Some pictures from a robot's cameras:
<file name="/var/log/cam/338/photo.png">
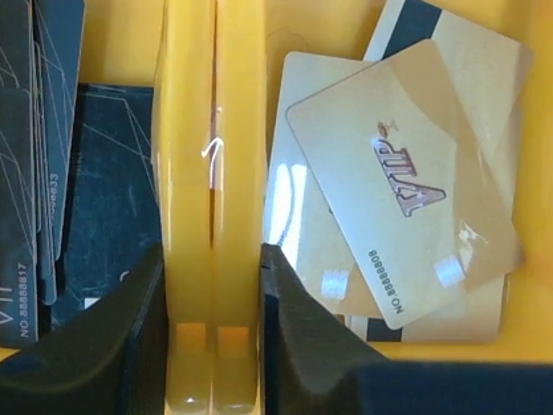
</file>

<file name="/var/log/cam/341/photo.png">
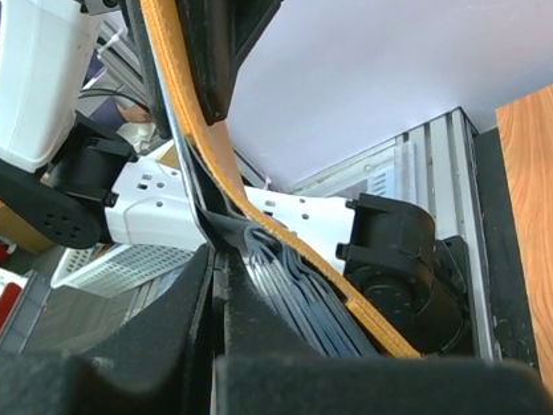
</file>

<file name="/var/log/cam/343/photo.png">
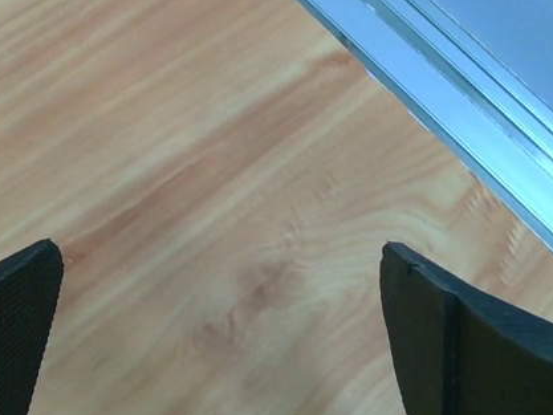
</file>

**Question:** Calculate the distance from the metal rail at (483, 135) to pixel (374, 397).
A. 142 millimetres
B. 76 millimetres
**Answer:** A

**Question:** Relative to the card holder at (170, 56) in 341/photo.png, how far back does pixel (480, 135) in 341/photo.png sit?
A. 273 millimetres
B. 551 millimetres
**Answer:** B

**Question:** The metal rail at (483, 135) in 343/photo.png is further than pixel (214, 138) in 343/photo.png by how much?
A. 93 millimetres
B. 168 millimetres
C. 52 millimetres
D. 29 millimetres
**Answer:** C

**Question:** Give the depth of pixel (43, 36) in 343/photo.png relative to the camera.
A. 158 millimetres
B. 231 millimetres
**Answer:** B

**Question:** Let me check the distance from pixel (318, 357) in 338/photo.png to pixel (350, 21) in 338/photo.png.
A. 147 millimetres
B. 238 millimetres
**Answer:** A

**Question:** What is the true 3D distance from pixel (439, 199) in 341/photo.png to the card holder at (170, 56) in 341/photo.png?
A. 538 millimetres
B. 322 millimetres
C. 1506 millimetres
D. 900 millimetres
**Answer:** A

